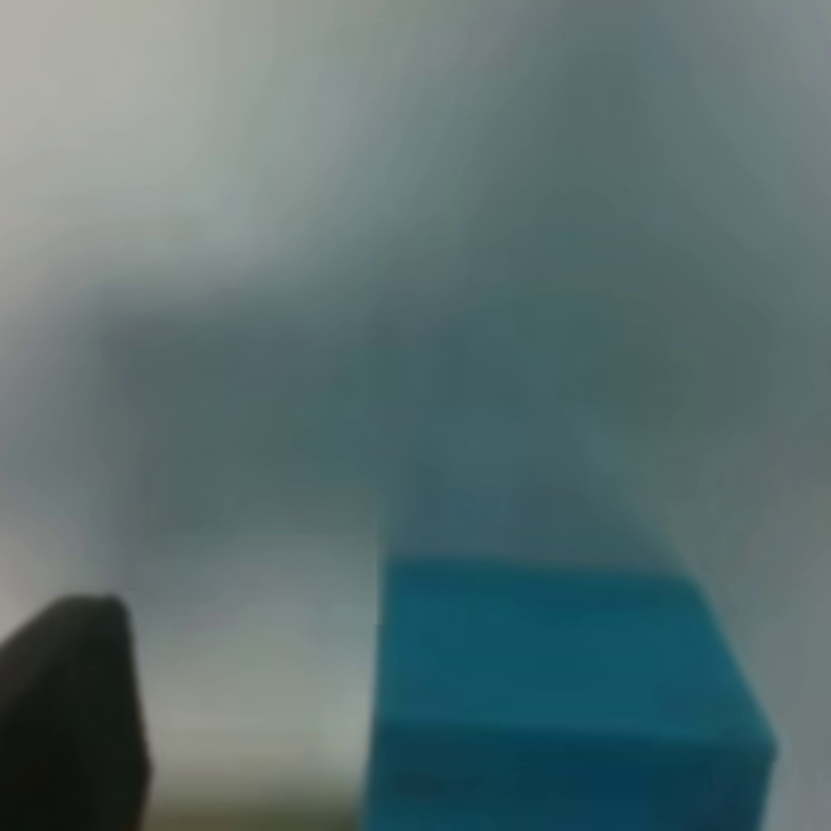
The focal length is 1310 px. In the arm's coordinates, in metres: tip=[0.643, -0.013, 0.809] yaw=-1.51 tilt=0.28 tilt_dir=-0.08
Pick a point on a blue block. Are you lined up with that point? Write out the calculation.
Blue block: pixel (554, 739)
Spot straight below the gripper: (515, 523)
Offset right in the image ≈ 0.002 m
Offset up in the image ≈ -0.013 m
Image right, in the arm's axes = (cos(yaw), sin(yaw)) = (cos(-1.51), sin(-1.51)) = (0.061, -0.998)
Image up, in the arm's axes = (-sin(yaw), cos(yaw)) = (0.998, 0.061)
Move = offset right * image right + offset up * image up = 0.002 * (0.061, -0.998) + (-0.013) * (0.998, 0.061) = (-0.013, -0.003) m
Target = tip + move = (0.643, -0.013) + (-0.013, -0.003) = (0.630, -0.016) m
Distance to move = sqrt((-0.013)^2 + (-0.003)^2) = 0.013 m
Lined up (within 0.02 m)? 0.013 < 0.02, so yes
